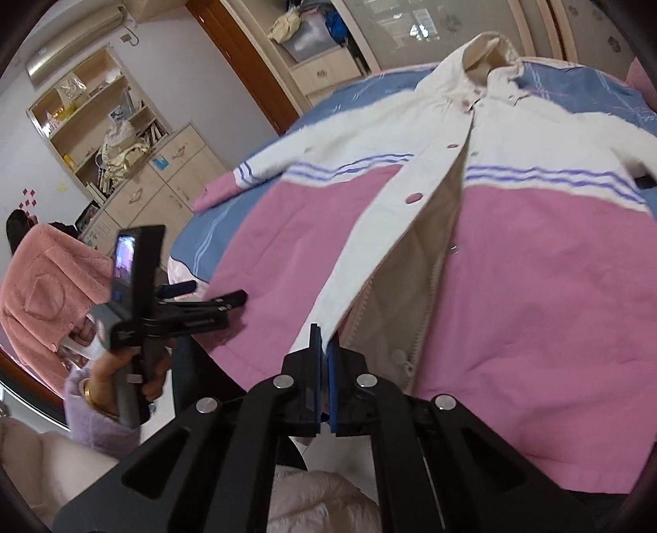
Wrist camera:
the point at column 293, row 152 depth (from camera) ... 438 millimetres
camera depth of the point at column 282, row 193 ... 366 millimetres
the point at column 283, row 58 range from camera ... 1159 millimetres
